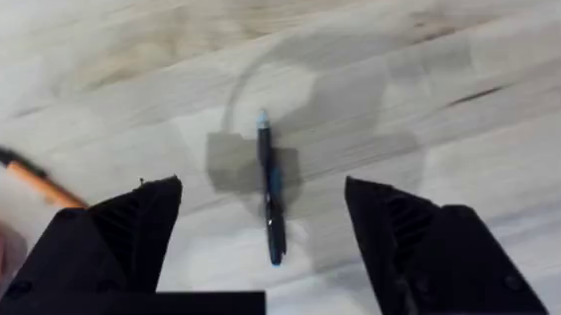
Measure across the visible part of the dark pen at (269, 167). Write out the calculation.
Real size ~ 14.1 cm
Edge pixels: (263, 110), (280, 262)
Size in pixels = sqrt((280 - 263)**2 + (262 - 110)**2) = 153 px
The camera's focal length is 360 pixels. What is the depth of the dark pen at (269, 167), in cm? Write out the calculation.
Depth = focal length * real size / size in pixels = 360 * 14.1 / 153 = 33.2 cm
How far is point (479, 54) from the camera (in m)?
0.31
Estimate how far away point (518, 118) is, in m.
0.31
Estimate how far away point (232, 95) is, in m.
0.33
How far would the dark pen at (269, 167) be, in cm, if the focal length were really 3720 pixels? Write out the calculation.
Depth = focal length * real size / size in pixels = 3720 * 14.1 / 153 = 342.8 cm
